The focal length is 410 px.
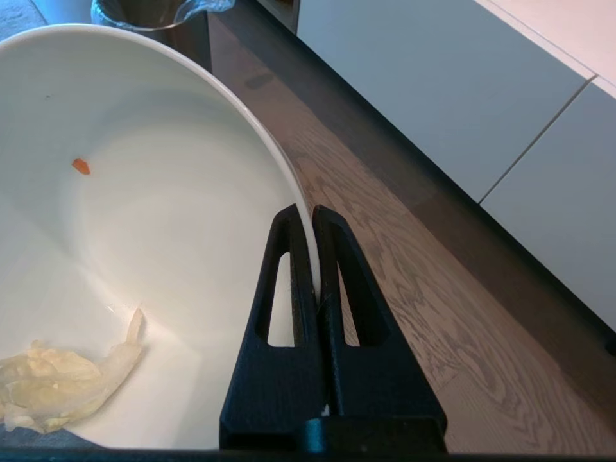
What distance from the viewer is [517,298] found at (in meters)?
0.859

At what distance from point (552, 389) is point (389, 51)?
0.695 meters

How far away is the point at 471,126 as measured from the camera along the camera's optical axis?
73.3 centimetres

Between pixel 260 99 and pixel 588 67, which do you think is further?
pixel 260 99

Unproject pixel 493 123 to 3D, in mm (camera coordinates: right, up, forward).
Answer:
(300, 175, 696)

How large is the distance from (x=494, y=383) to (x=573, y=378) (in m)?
0.158

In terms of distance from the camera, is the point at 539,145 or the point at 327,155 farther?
the point at 327,155

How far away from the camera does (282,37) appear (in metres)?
1.163

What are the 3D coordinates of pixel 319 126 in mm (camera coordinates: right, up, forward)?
(24, 255, 1014)

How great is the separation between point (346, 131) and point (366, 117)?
0.074 metres

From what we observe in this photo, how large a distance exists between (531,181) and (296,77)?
0.642 meters

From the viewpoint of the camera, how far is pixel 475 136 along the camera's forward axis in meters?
0.742

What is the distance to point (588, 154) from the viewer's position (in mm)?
604

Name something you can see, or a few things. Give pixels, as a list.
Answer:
- white dish (121, 212)

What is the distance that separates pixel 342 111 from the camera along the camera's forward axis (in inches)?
41.18

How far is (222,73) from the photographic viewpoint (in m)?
1.066

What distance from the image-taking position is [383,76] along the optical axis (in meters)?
0.838

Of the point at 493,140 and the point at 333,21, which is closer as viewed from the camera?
the point at 493,140
